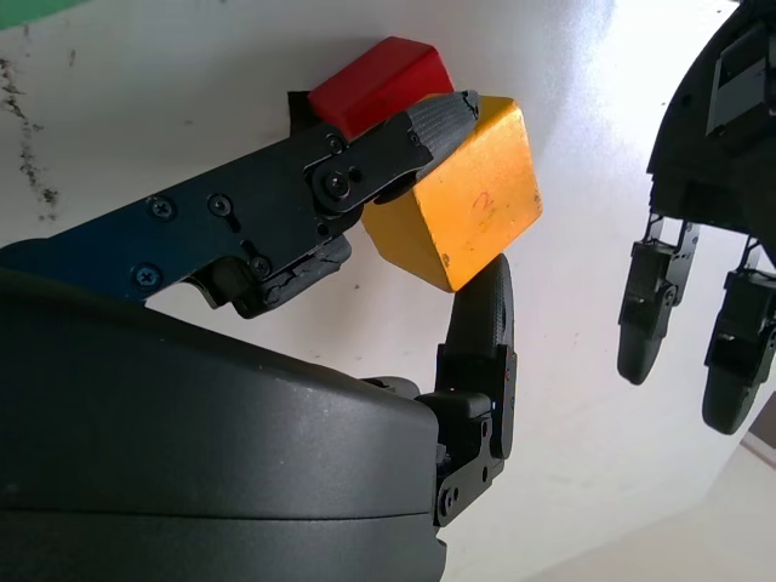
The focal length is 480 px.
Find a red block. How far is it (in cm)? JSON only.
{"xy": [377, 81], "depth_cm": 18.5}
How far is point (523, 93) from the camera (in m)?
0.261
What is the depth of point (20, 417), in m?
0.046
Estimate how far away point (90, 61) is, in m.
0.180
